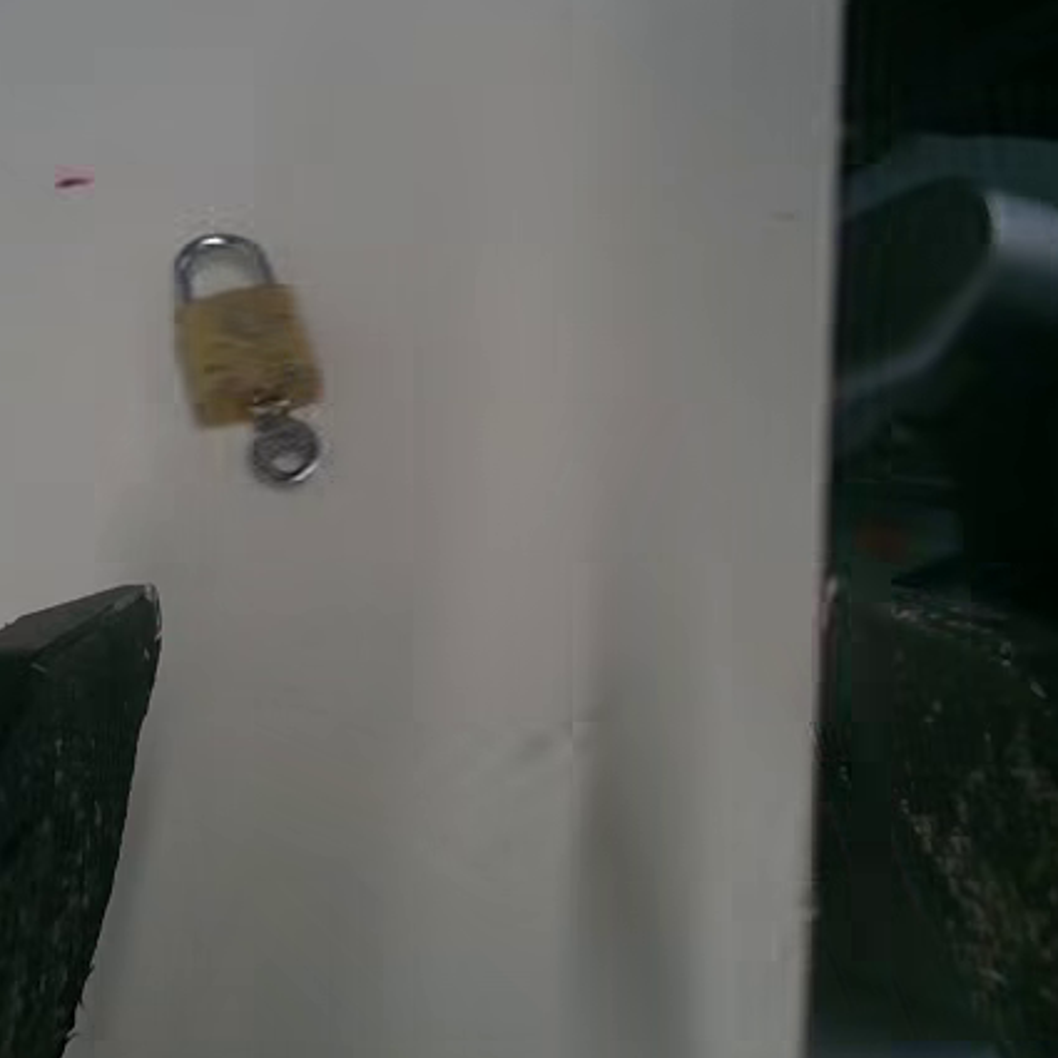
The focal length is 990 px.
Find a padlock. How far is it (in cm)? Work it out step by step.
Pixel: (250, 367)
Endpoints: (186, 375), (309, 344)
Span in pixels = √((309 - 186)² + (375 - 344)²) = 127 px
Real span ≈ 2.3 cm
Distance from the camera = focal length · real span / span in pixels = 990 · 2.3 / 127 = 17.9 cm
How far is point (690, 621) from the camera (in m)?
0.168
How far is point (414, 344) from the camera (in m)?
0.188
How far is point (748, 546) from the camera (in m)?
0.175
